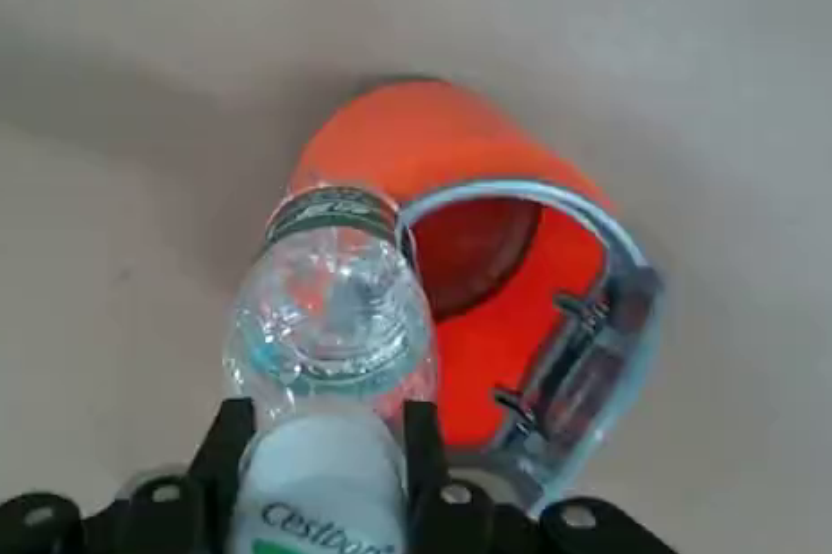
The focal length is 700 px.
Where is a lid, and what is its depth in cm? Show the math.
Position in the image: (320, 540)
Edge pixels: (237, 513), (402, 513)
Size in pixels = 402 - 237 = 165 px
True size: about 2.9 cm
Distance from the camera = focal length * true size / size in pixels = 700 * 2.9 / 165 = 12.3 cm
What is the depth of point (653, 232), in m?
0.549
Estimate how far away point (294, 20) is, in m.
0.467
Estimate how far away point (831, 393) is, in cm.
61.7
